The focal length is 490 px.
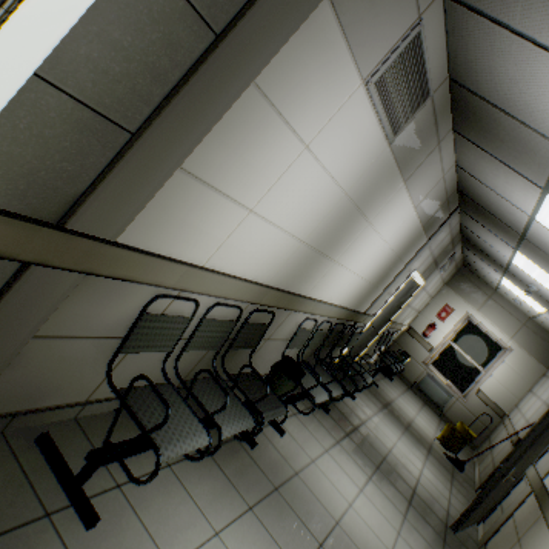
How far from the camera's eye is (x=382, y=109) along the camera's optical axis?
3.10m

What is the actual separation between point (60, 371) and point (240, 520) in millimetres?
1641

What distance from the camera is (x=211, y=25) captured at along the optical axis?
1694mm

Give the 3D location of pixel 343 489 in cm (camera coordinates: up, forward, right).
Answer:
(-202, 508, 68)

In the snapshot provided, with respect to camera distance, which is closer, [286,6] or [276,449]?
[286,6]

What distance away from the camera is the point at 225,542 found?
3239mm

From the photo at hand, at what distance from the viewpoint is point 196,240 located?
2.69 m

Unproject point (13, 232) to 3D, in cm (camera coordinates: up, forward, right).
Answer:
(16, 172, -89)

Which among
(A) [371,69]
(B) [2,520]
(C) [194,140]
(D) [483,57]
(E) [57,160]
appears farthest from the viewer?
(D) [483,57]

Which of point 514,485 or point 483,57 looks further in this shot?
point 514,485

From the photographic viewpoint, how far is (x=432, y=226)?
687 centimetres

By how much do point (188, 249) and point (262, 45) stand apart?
1201 mm

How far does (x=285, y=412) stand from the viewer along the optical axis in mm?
4247

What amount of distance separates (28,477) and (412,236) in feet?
16.5

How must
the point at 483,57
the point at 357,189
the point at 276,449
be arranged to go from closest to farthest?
the point at 483,57 → the point at 357,189 → the point at 276,449

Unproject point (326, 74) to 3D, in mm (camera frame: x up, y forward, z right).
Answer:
(1043, 2416, 272)

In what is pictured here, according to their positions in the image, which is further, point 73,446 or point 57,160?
point 73,446

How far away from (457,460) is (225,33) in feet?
31.0

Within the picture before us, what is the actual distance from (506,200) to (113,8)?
481cm

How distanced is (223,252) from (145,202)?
37.4 inches

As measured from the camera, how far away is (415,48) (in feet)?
9.28

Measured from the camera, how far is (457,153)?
496 centimetres

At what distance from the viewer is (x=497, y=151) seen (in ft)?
13.5
